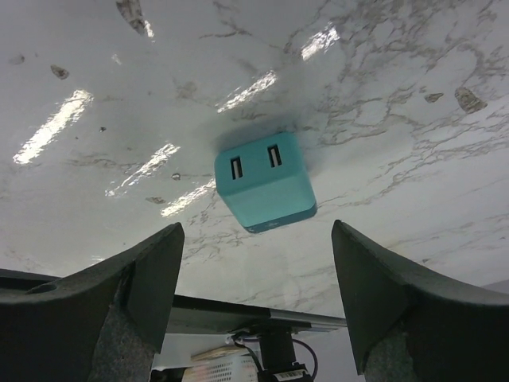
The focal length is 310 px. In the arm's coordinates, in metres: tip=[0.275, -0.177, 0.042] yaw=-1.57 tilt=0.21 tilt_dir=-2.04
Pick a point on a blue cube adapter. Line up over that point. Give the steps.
Blue cube adapter: pixel (262, 179)
Where the gripper would land: (253, 218)
Offset right in the picture: about 0.005 m
Offset up in the picture: about 0.026 m
Picture right, in the arm's axes = (cos(yaw), sin(yaw)) = (cos(-1.57), sin(-1.57)) = (0.001, -1.000)
Picture up, in the arm's axes = (-sin(yaw), cos(yaw)) = (1.000, 0.001)
Move = offset right * picture right + offset up * picture up = 0.005 * (0.001, -1.000) + 0.026 * (1.000, 0.001) = (0.026, -0.005) m
Target = tip + move = (0.275, -0.177) + (0.026, -0.005) = (0.301, -0.182) m
Length of the move = sqrt(0.026^2 + (-0.005)^2) = 0.026 m
Lined up before moving (within 0.02 m)? 0.026 >= 0.02, so no
